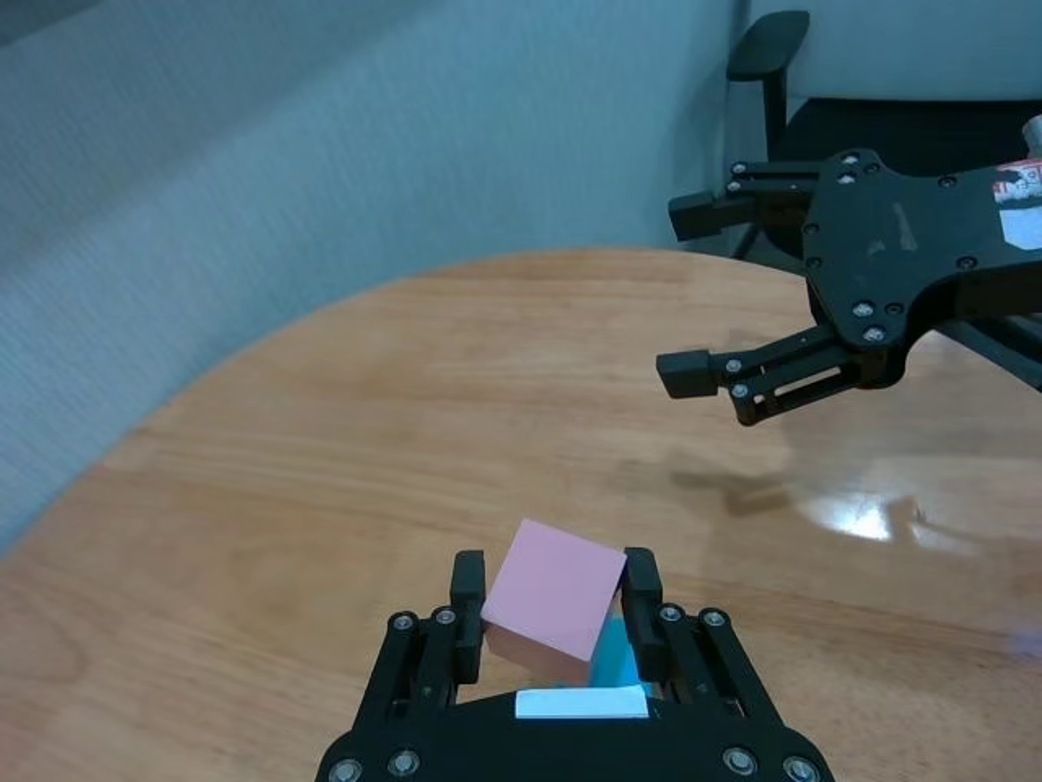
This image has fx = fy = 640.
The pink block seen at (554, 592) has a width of 2.9 cm.
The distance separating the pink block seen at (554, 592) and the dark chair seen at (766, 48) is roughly 106.5 cm.
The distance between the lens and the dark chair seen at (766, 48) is 97.0 cm.
